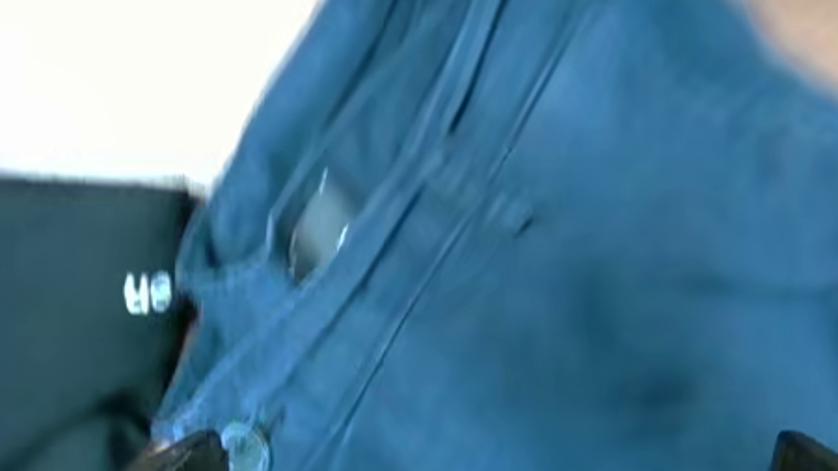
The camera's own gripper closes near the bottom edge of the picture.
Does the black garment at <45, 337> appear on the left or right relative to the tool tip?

Left

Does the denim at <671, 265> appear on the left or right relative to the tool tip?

Right

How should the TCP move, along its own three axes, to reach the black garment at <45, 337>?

128 millimeters left, 25 millimeters down and 69 millimeters forward

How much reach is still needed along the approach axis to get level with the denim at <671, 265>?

134 millimeters

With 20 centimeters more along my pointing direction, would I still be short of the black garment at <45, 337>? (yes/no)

No

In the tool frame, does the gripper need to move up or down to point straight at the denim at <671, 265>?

Down

